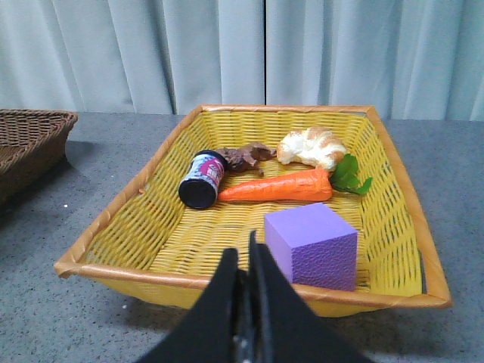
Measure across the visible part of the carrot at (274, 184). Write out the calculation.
Actual span ~ 11.5 cm
Edges: (237, 184), (330, 184)
Span in the image = 330 - 237 = 93 px
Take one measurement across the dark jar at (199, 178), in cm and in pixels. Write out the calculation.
Actual span ~ 4.0 cm
Edges: (187, 174), (219, 185)
Span in the image = sqrt((219 - 187)**2 + (185 - 174)**2) = 34 px
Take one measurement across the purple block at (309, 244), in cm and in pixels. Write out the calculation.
Actual span ~ 7.7 cm
Edges: (266, 243), (356, 247)
Span in the image = sqrt((356 - 266)**2 + (247 - 243)**2) = 90 px
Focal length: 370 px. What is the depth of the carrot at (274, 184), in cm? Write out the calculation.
Distance = focal length * actual span / span in the image = 370 * 11.5 / 93 = 45.8 cm
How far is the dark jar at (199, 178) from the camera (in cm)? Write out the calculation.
Distance = focal length * actual span / span in the image = 370 * 4.0 / 34 = 43.5 cm
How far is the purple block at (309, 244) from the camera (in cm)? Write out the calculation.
Distance = focal length * actual span / span in the image = 370 * 7.7 / 90 = 31.7 cm
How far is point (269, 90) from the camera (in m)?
0.716
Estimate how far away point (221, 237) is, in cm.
41.4
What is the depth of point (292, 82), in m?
0.705
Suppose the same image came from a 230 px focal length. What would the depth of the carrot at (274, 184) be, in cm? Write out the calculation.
Distance = focal length * actual span / span in the image = 230 * 11.5 / 93 = 28.4 cm
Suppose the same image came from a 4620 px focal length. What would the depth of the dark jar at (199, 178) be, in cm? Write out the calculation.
Distance = focal length * actual span / span in the image = 4620 * 4.0 / 34 = 543.5 cm
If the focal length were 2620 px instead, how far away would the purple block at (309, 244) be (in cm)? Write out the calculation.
Distance = focal length * actual span / span in the image = 2620 * 7.7 / 90 = 224.2 cm
